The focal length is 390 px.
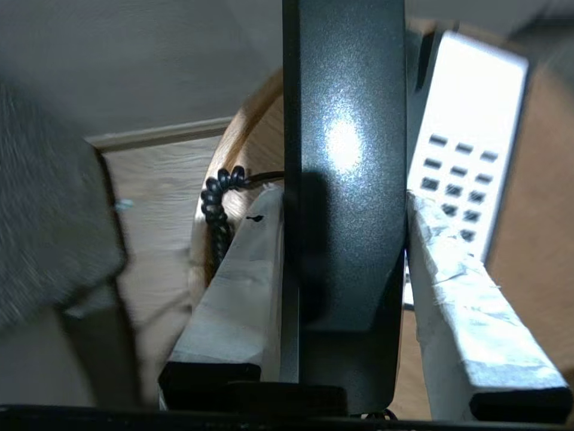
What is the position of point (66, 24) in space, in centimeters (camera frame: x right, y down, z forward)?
(-20.3, -17.6, 36.8)

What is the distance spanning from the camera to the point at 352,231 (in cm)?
12.2

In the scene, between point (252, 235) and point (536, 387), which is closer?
point (536, 387)

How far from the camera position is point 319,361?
12.6 centimetres

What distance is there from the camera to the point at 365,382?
0.13m

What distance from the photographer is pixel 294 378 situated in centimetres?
12.7

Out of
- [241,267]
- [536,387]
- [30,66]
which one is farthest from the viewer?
[30,66]

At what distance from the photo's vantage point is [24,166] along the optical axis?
437 millimetres

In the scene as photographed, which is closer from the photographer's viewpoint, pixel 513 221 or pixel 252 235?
pixel 252 235

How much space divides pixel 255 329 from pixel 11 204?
39.6 cm

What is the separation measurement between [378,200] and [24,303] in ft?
1.21

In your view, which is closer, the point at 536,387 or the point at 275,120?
the point at 536,387

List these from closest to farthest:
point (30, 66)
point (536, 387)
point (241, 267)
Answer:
point (536, 387), point (241, 267), point (30, 66)

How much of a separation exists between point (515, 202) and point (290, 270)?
0.33 meters

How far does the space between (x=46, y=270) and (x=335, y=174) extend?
1.364 feet

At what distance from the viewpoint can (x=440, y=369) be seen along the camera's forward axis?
0.09 m

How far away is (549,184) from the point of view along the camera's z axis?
372 mm

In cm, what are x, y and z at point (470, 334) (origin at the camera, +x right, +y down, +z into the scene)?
(3.8, 2.5, 7.8)

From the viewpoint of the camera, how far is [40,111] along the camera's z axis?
0.53 m

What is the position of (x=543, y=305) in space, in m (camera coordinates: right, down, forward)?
(0.254, 0.089, 0.366)

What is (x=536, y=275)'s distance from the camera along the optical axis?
367 millimetres

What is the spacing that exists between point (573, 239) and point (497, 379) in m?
0.40
